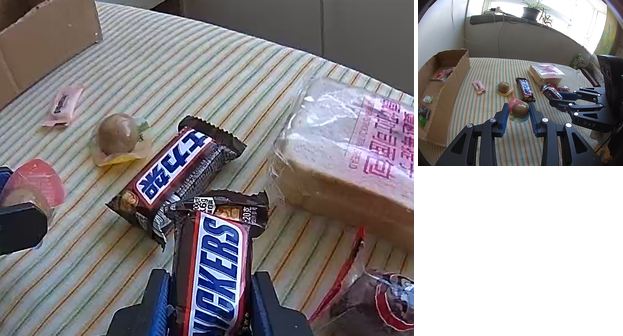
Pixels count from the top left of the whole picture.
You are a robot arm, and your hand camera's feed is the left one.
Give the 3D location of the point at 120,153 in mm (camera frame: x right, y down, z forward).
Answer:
(-51, -9, 202)

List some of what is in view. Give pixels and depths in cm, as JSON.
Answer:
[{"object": "wrapped dark cake", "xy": [394, 310], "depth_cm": 10.8}, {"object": "small pink sachet", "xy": [62, 104], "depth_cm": 23.6}]

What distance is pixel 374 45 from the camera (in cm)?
52.7

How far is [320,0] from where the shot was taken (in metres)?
0.535

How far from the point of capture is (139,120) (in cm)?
21.9

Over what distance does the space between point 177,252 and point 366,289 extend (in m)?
0.073

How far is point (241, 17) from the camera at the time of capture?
26.05 inches

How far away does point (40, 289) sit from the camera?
0.500ft

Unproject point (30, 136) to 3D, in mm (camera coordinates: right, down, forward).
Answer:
(-126, -24, 224)

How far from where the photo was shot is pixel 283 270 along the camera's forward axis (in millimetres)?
156

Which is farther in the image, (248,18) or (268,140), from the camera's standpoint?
(248,18)

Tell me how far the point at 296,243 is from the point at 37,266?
0.443ft

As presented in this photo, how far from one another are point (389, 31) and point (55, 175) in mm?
560

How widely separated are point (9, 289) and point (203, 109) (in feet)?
0.533

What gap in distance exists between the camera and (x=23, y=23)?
0.726ft

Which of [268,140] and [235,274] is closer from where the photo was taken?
[235,274]

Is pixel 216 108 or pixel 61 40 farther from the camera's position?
pixel 61 40

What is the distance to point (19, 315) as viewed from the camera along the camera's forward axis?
14.2cm
